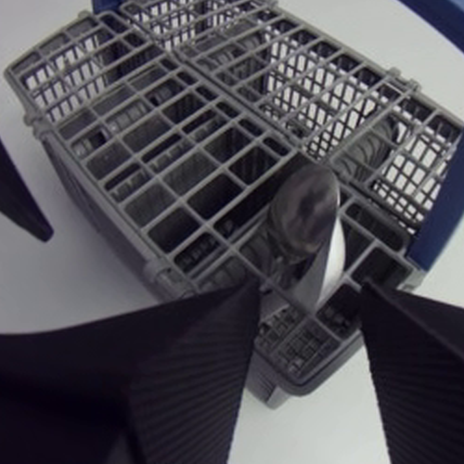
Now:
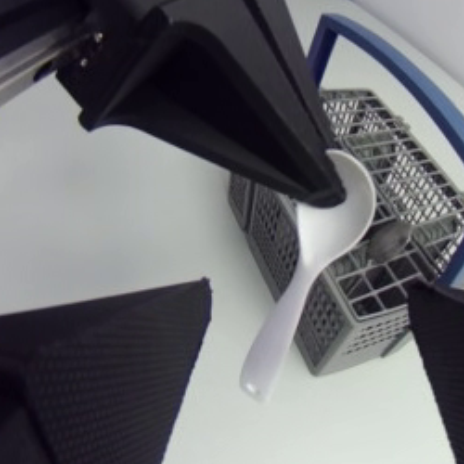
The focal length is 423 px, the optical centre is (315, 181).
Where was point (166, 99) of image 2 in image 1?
out of view
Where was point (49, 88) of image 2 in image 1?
out of view
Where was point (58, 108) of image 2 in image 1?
out of view
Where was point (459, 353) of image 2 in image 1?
on the gripper
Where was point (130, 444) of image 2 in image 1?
on the gripper
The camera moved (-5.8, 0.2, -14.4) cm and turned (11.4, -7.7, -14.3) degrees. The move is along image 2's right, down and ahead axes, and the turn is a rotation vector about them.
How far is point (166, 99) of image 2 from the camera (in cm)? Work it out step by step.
In image 1: out of view, so can't triangulate
Estimated depth ≈ 14.2 cm
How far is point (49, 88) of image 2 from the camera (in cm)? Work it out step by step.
In image 1: out of view, so can't triangulate
Estimated depth ≈ 49.9 cm
